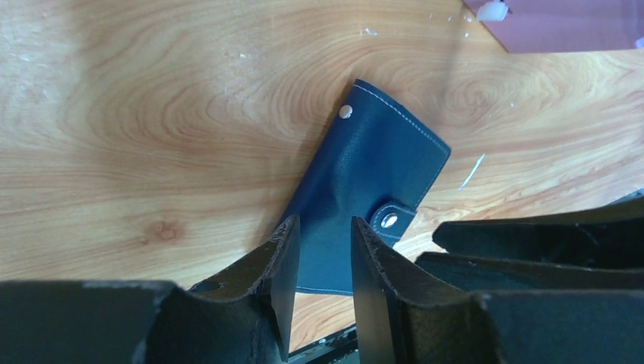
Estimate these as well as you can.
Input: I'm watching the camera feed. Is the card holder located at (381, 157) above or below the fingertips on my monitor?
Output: In the image, the card holder located at (381, 157) is above the fingertips.
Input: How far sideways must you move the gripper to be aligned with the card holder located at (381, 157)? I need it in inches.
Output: 1.1 inches right, approximately.
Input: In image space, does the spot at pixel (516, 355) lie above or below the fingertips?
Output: The spot at pixel (516, 355) appears below the fingertips in the picture.
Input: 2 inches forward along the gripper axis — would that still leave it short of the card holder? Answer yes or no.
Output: No
